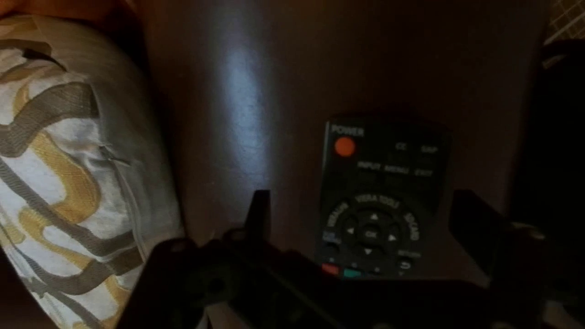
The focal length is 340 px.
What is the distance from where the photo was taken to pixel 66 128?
19.8 cm

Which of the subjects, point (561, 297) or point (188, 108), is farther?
point (188, 108)

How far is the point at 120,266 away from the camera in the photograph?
289mm

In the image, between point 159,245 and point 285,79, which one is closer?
point 159,245

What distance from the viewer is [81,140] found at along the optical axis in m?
0.203

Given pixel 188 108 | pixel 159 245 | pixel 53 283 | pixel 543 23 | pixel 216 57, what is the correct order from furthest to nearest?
pixel 53 283
pixel 188 108
pixel 216 57
pixel 543 23
pixel 159 245

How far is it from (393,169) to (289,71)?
0.258 feet

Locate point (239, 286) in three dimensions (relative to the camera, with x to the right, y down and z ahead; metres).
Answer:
(-0.019, 0.042, 0.117)

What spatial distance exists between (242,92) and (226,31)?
3.5 centimetres

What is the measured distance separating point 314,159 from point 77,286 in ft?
0.890

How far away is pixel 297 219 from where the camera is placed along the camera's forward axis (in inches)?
9.16

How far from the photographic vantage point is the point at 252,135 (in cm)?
21.5

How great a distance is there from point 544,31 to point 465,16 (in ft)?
0.128

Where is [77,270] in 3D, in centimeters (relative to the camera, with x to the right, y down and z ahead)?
(-20.0, 9.7, 30.9)

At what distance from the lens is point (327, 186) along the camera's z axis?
19.3 cm

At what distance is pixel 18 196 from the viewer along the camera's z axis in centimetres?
24.9

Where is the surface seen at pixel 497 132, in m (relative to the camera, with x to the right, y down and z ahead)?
(0.107, -0.018, 0.177)

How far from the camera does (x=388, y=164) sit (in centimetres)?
17.9

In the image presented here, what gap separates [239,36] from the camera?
0.626 feet

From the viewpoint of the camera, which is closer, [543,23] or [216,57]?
[543,23]

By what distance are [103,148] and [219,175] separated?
7.5cm

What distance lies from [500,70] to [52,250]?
0.363m

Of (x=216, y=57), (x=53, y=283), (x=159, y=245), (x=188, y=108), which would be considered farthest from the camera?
(x=53, y=283)
